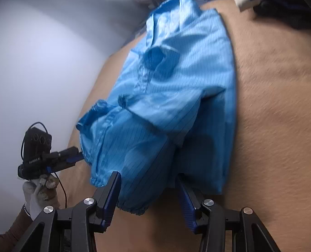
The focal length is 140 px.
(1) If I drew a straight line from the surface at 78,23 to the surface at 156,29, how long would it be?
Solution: Somewhere around 42.6 centimetres.
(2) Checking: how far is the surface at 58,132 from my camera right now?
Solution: Maybe 45.0 centimetres.
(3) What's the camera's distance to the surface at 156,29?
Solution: That's 35.0 centimetres.
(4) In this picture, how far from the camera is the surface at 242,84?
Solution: 15.1 centimetres or so.
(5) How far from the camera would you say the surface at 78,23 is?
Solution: Somewhere near 46.2 centimetres.
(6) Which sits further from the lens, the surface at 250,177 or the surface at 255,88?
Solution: My answer is the surface at 255,88.
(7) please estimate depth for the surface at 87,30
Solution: Close to 50.1 centimetres.
